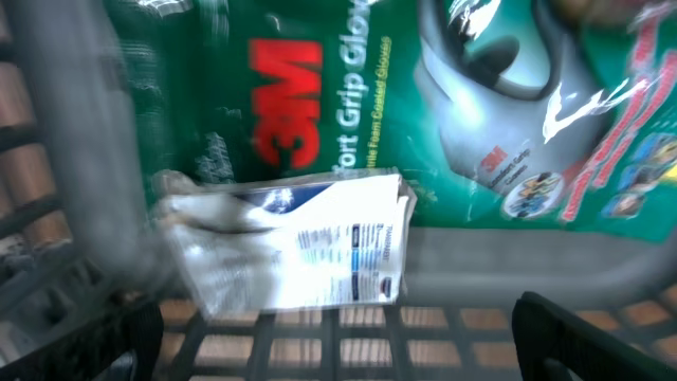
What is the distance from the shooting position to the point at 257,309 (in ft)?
0.617

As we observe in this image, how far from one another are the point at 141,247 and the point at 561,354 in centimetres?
20.0

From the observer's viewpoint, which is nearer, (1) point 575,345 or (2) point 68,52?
(1) point 575,345

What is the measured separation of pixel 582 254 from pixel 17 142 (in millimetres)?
299

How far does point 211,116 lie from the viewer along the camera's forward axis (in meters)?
0.166

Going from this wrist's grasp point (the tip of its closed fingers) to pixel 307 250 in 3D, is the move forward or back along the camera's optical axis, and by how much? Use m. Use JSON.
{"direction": "forward", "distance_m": 0.075}

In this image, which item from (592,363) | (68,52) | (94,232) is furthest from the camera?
(94,232)

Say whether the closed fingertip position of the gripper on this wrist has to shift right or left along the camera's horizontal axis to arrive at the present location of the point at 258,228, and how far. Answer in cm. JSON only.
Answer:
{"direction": "left", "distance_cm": 3.7}

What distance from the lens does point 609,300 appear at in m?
0.209

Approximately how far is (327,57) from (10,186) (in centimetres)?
14.6

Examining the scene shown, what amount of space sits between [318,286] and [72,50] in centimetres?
15.7

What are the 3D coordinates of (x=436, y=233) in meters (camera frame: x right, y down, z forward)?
(0.056, 0.024, 0.200)

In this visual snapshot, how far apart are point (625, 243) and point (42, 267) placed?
0.320m

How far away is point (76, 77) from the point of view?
153mm

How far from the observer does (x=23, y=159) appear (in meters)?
0.146

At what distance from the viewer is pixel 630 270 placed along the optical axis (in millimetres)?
212

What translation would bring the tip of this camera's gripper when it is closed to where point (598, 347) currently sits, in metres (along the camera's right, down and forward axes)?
(0.052, -0.003, -0.028)

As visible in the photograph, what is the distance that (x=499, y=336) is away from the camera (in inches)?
7.25

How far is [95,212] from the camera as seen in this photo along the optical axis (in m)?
0.177

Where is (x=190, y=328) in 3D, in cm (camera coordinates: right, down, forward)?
(-8.0, 7.4, 18.3)

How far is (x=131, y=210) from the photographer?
184 mm

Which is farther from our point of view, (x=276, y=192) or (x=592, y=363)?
(x=276, y=192)

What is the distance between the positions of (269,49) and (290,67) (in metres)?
0.012

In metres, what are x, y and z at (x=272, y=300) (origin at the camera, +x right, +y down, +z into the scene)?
(-0.037, 0.059, 0.185)

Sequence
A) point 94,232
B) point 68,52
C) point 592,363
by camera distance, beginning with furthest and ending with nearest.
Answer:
point 94,232 > point 68,52 > point 592,363

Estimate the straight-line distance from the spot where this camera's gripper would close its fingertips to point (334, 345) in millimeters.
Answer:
94

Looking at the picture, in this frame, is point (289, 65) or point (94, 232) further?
point (94, 232)
